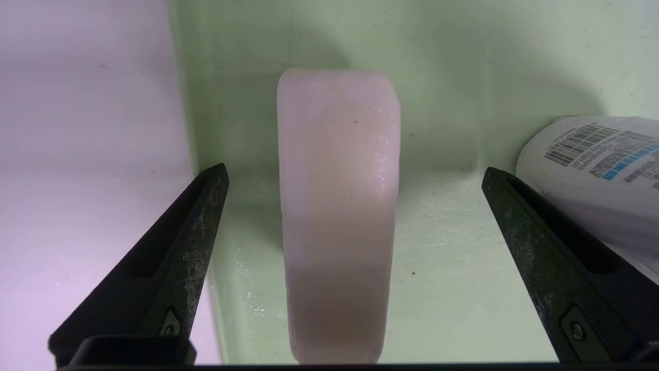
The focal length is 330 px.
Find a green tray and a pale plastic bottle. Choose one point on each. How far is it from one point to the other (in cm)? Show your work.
Green tray: at (492, 67), depth ≈ 12.5 cm
Pale plastic bottle: at (337, 104), depth ≈ 7.4 cm
Gap across the image ≈ 6.6 cm
Depth gap = 12.5 - 7.4 = 5.1 cm
Total distance = sqrt(gap across the image^2 + depth gap^2) = sqrt(6.6^2 + 5.1^2) = 8.3 cm
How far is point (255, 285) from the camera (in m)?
0.155
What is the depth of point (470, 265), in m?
0.155
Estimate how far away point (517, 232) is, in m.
0.101
